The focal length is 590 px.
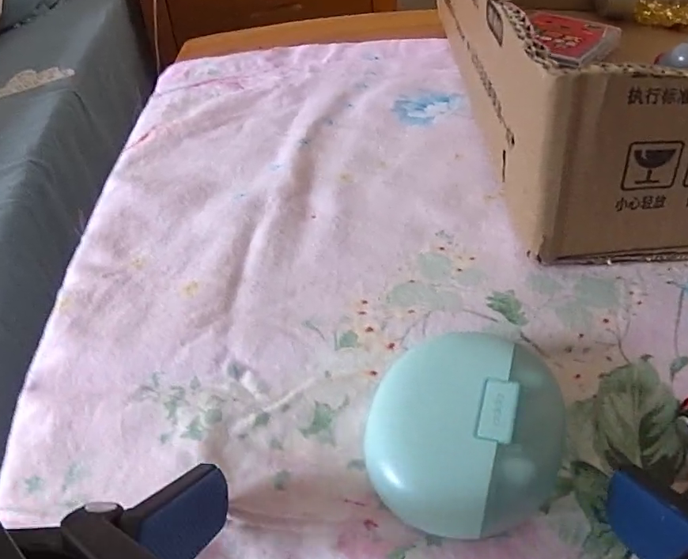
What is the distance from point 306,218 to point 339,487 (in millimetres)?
117

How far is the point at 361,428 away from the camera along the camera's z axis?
166 millimetres

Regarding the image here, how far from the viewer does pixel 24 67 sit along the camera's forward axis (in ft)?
2.32

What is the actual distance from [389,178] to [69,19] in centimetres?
84.2

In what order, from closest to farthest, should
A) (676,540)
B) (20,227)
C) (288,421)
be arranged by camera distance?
(676,540)
(288,421)
(20,227)

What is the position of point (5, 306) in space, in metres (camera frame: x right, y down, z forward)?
(-0.262, 0.015, 0.400)

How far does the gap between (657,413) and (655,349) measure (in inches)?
1.01

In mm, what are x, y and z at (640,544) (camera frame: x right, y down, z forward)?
(62, 56, 105)

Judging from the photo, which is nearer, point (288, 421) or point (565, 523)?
point (565, 523)

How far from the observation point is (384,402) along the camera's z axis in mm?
150

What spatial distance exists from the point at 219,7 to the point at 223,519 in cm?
103.9

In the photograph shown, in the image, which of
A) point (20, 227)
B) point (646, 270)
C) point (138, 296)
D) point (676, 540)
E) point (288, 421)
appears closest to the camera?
point (676, 540)

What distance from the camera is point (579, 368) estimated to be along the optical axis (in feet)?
0.56

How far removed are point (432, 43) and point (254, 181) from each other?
0.537 ft

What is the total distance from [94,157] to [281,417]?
0.62 meters

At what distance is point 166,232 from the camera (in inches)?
9.60

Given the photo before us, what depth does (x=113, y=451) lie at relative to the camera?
0.560 ft

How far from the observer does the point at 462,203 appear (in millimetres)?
234

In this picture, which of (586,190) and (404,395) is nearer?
(404,395)

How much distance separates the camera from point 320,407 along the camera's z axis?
0.566 ft

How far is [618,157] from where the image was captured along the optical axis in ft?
0.55

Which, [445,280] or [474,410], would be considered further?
[445,280]

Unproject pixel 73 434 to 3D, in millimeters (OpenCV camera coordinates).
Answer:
(-92, 49, 177)
